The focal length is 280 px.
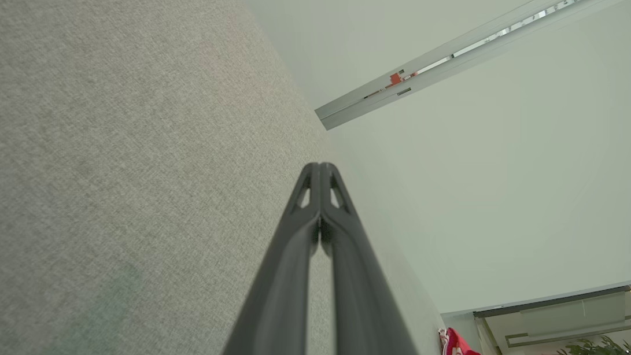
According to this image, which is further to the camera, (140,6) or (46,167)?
(140,6)

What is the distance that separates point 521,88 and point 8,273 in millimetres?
857

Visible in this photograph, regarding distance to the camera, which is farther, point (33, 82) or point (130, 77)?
point (130, 77)

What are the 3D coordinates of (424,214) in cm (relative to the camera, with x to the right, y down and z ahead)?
(34.7, 11.8, 91.3)

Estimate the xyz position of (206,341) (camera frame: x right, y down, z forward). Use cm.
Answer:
(-6.6, 9.9, 17.3)

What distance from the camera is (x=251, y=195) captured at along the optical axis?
0.240m

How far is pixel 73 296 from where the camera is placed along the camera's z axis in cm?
12.6

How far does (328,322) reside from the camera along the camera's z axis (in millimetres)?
276

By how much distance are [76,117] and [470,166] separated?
85.9 cm

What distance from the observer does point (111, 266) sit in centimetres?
14.1

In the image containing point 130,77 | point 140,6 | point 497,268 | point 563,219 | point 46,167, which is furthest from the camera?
point 497,268

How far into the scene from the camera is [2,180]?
4.46 inches

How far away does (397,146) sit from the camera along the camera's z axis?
793 millimetres

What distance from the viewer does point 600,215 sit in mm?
811

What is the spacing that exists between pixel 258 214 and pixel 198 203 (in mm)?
57

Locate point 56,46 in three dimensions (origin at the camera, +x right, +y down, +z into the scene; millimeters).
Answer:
(-146, -74, 145)

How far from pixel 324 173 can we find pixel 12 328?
0.140 meters

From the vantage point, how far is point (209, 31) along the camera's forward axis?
267 mm

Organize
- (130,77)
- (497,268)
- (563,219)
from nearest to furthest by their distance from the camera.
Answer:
(130,77)
(563,219)
(497,268)

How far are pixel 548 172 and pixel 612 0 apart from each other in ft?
1.394

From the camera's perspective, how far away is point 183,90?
212 mm

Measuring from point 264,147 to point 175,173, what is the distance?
0.340 feet

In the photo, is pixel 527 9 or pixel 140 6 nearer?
pixel 140 6
